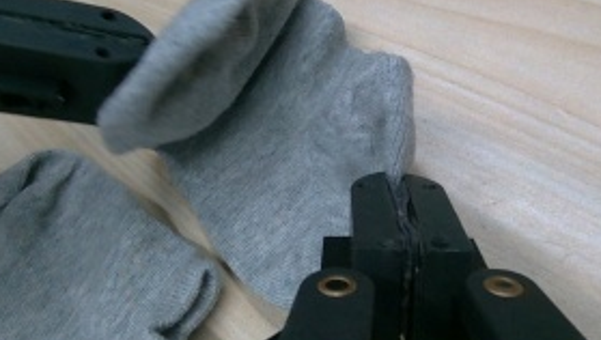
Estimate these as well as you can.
Q1. I'd like the distance from the camera to point [160, 179].
A. 17 centimeters
B. 24 centimeters
C. 12 centimeters
D. 8 centimeters
A1. A

Q2. How far is point [186, 108] from where the picture was taken?
A. 3 centimeters
B. 26 centimeters
C. 12 centimeters
D. 6 centimeters
A2. C

Q3. Need to know the nearer one: point [593, 308] or point [175, 280].
A. point [593, 308]
B. point [175, 280]
A3. A

